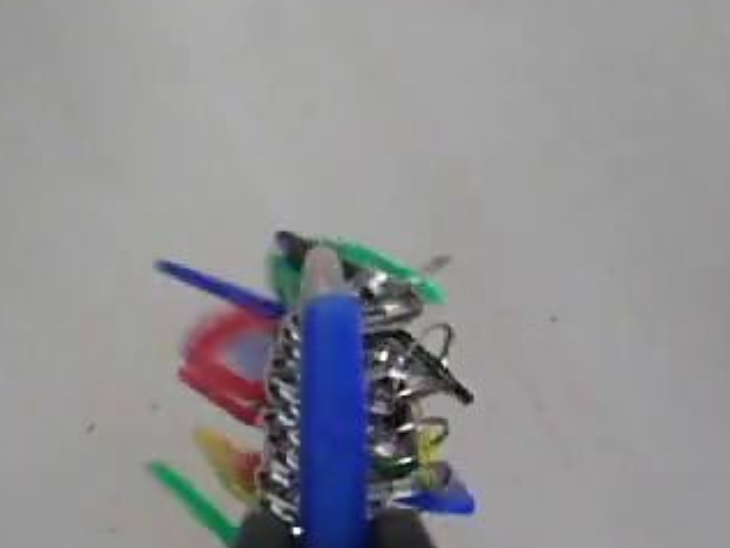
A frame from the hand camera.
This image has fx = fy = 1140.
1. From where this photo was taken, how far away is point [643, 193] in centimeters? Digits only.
36.4
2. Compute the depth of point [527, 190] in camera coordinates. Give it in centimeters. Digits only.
36.2
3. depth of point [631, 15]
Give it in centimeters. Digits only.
38.7
